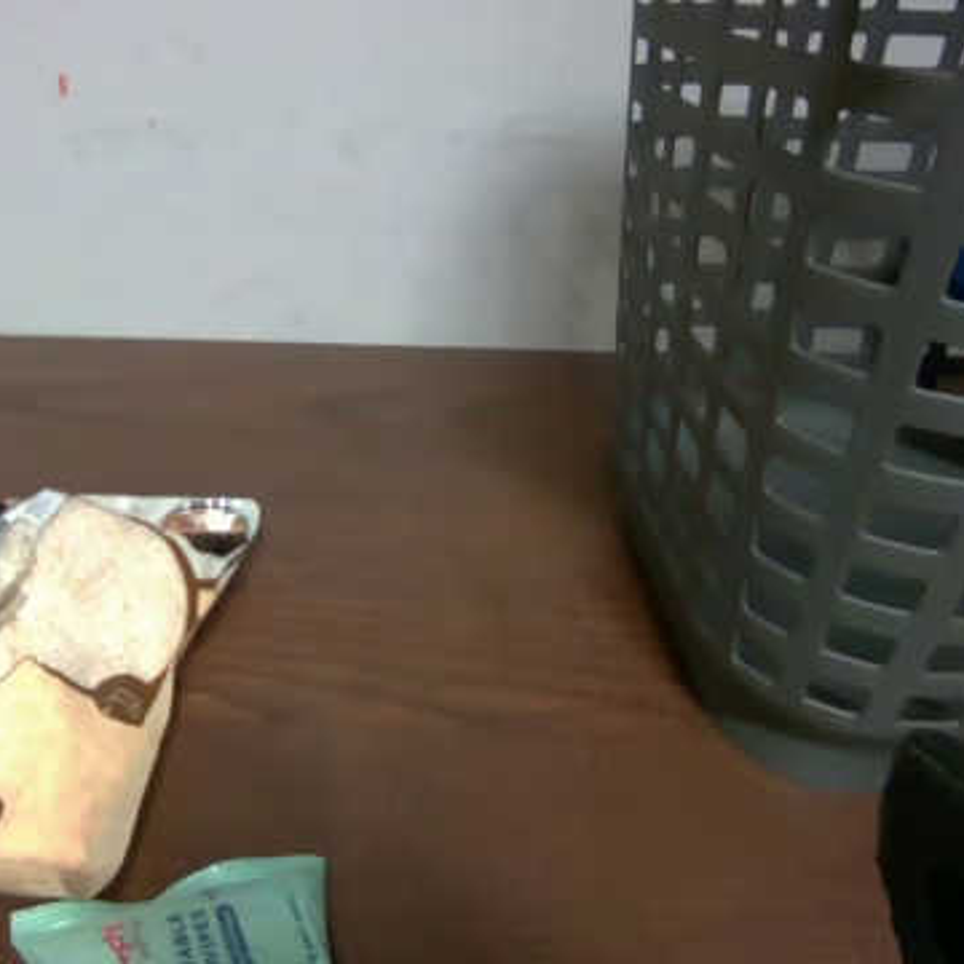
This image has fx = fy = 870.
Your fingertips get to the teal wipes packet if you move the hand 52 mm left, 127 mm down and 79 mm forward.
